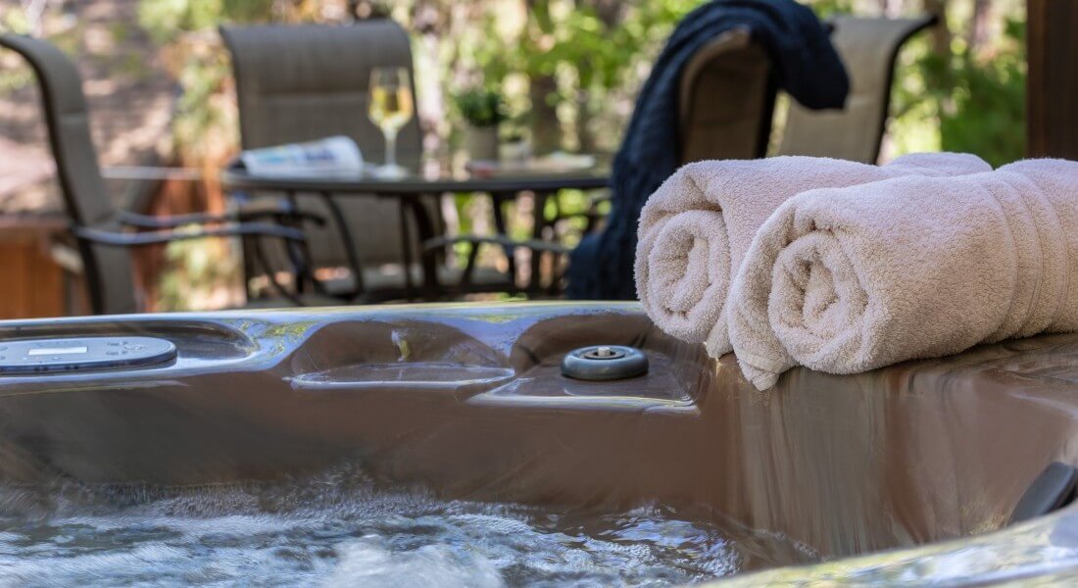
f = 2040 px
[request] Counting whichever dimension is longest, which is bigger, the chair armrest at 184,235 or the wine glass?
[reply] the chair armrest
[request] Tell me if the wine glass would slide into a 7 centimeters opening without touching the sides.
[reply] no
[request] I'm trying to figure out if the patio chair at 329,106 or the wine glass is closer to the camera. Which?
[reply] the wine glass
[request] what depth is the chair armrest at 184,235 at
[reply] 380 centimeters
